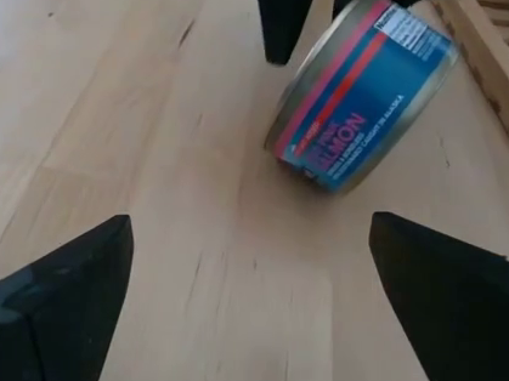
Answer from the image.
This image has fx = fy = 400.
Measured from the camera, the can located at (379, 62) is 0.146 meters away.
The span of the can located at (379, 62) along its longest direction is 0.075 meters.
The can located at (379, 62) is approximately 0.047 meters in width.
